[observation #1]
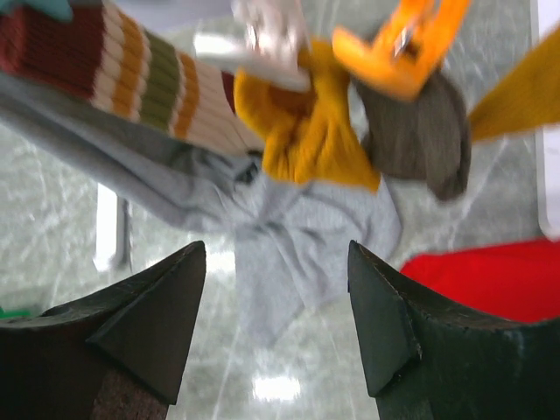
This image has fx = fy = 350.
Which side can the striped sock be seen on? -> Left
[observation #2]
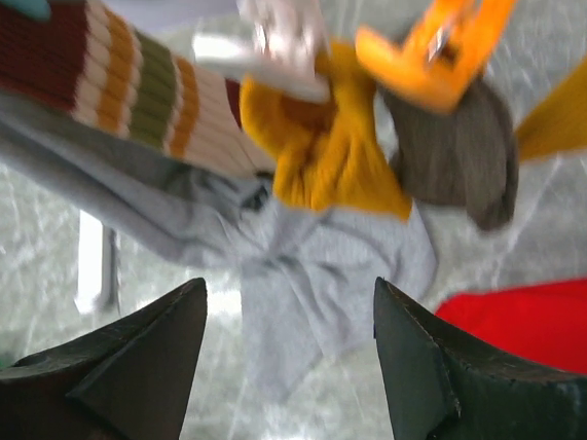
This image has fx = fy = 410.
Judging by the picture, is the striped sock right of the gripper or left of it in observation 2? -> Left
